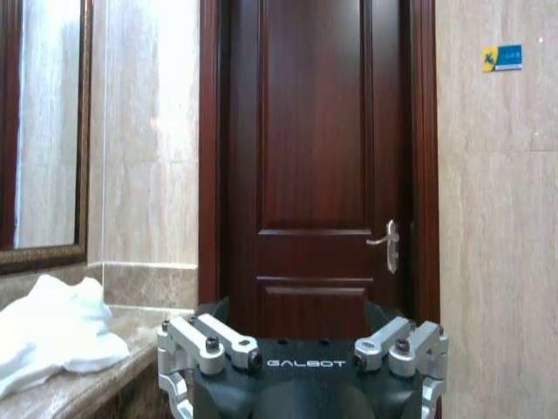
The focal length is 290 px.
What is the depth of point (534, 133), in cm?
92.4
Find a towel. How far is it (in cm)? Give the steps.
Pixel: (52, 337)
Edges: (38, 278), (63, 369)
Size in pixels = sqrt((63 - 38)^2 + (369 - 278)^2) = 94 px
Real size ≈ 20.3 cm
Depth = focal length * real size / size in pixels = 290 * 20.3 / 94 = 62.6 cm
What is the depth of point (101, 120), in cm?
108.0
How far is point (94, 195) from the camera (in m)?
1.038
